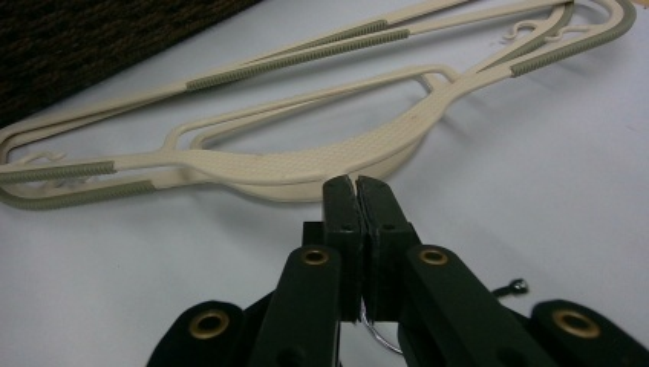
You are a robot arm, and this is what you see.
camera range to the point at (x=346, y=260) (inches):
3.0
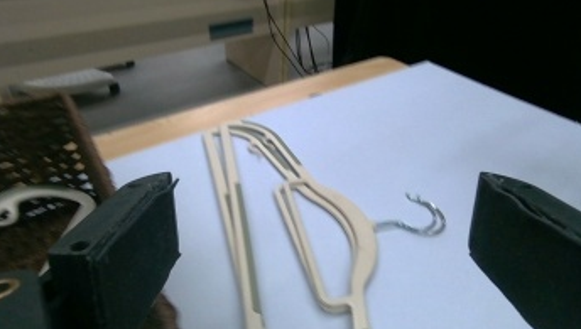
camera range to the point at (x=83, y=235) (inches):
2.6
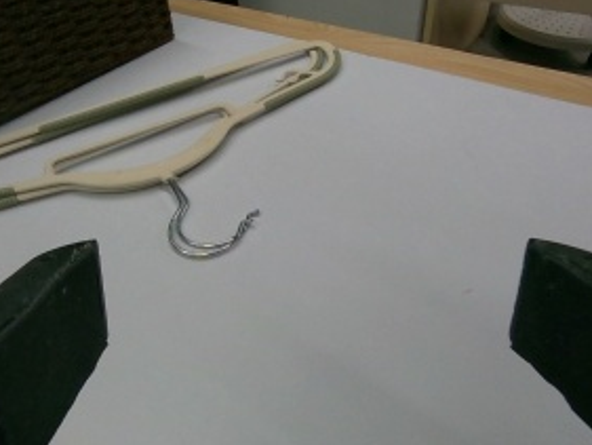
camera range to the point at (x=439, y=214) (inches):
11.4
